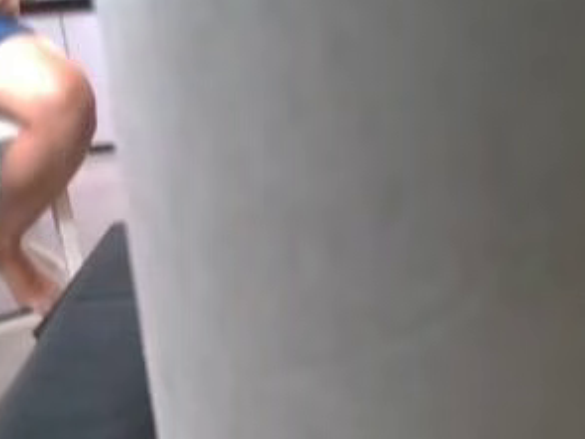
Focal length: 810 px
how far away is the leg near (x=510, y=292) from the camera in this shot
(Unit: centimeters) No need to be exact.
4cm
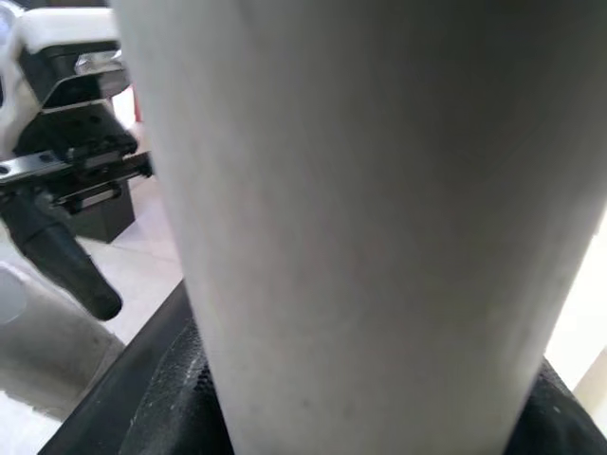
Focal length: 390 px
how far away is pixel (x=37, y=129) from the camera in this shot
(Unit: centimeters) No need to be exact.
17cm
